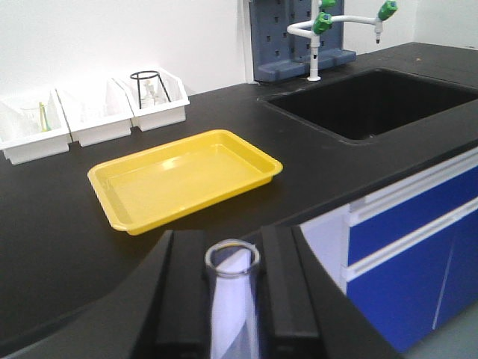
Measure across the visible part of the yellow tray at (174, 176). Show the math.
Actual span ≈ 33.3 cm
Edge pixels: (102, 205), (252, 145)
Span in pixels = sqrt((252 - 102)^2 + (205 - 145)^2) = 162 px
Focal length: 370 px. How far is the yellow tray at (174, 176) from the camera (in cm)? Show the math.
Distance = focal length * actual span / span in pixels = 370 * 33.3 / 162 = 76.1 cm
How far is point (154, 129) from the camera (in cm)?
103.0
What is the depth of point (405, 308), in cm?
101.2
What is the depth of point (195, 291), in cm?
9.4
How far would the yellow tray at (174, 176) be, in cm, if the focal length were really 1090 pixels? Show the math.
Distance = focal length * actual span / span in pixels = 1090 * 33.3 / 162 = 224.1 cm
